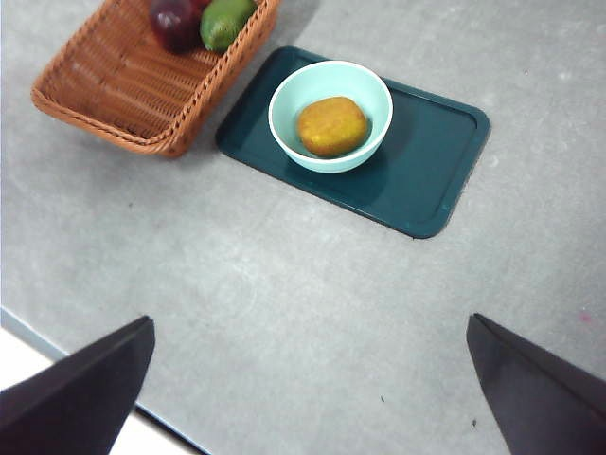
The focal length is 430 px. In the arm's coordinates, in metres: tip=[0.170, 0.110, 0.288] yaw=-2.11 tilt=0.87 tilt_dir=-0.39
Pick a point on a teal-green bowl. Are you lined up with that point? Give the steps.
Teal-green bowl: pixel (283, 95)
Where the gripper would land if it went straight down: (361, 412)
Error right in the picture ~ -0.062 m
Error up in the picture ~ 0.290 m
Picture right, in the arm's axes = (cos(yaw), sin(yaw)) = (cos(-2.11), sin(-2.11)) = (-0.513, -0.858)
Picture up, in the arm's axes = (-sin(yaw), cos(yaw)) = (0.858, -0.513)
Move = error right * picture right + error up * picture up = -0.062 * (-0.513, -0.858) + 0.290 * (0.858, -0.513) = (0.281, -0.096) m
Goal = tip + move = (0.170, 0.110) + (0.281, -0.096) = (0.451, 0.014) m
Distance to move = sqrt(0.281**2 + (-0.096)**2) = 0.297 m
Lined up (within 0.02 m)? 0.297 >= 0.02, so no
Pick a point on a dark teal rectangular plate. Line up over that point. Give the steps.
Dark teal rectangular plate: pixel (436, 170)
Where the gripper would land if it went straight down: (361, 412)
Error right in the picture ~ 0.088 m
Error up in the picture ~ 0.227 m
Picture right, in the arm's axes = (cos(yaw), sin(yaw)) = (cos(-2.11), sin(-2.11)) = (-0.513, -0.858)
Picture up, in the arm's axes = (-sin(yaw), cos(yaw)) = (0.858, -0.513)
Move = error right * picture right + error up * picture up = 0.088 * (-0.513, -0.858) + 0.227 * (0.858, -0.513) = (0.150, -0.192) m
Goal = tip + move = (0.170, 0.110) + (0.150, -0.192) = (0.320, -0.082) m
Distance to move = sqrt(0.150**2 + (-0.192)**2) = 0.244 m
Already lined up (within 0.02 m)? 0.244 >= 0.02, so no
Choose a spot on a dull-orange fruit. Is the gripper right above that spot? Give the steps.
Dull-orange fruit: pixel (331, 126)
Where the gripper would land if it went straight down: (361, 412)
Error right in the picture ~ -0.014 m
Error up in the picture ~ 0.251 m
Picture right, in the arm's axes = (cos(yaw), sin(yaw)) = (cos(-2.11), sin(-2.11)) = (-0.513, -0.858)
Picture up, in the arm's axes = (-sin(yaw), cos(yaw)) = (0.858, -0.513)
Move = error right * picture right + error up * picture up = -0.014 * (-0.513, -0.858) + 0.251 * (0.858, -0.513) = (0.223, -0.117) m
Goal = tip + move = (0.170, 0.110) + (0.223, -0.117) = (0.393, -0.007) m
Distance to move = sqrt(0.223**2 + (-0.117)**2) = 0.252 m
Lined up (within 0.02 m)? 0.252 >= 0.02, so no
